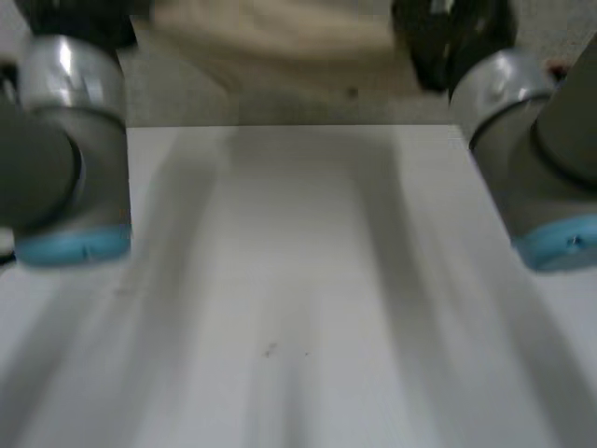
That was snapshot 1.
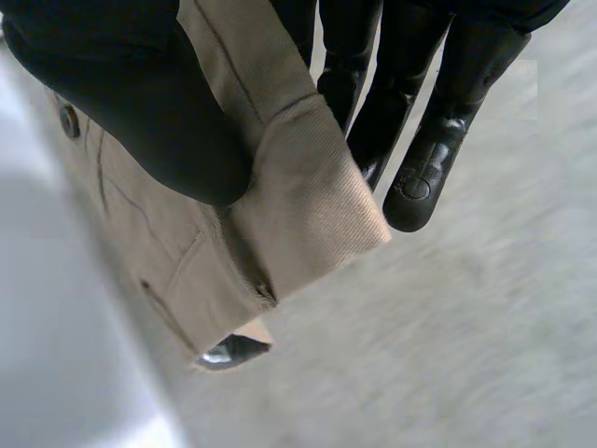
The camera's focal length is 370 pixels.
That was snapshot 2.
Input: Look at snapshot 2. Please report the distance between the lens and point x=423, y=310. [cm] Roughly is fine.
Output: Depth: 60 centimeters.
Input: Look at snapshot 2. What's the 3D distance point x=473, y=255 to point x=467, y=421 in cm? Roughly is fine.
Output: 26 centimeters or so.
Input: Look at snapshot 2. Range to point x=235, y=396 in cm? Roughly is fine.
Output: It's about 61 centimeters away.
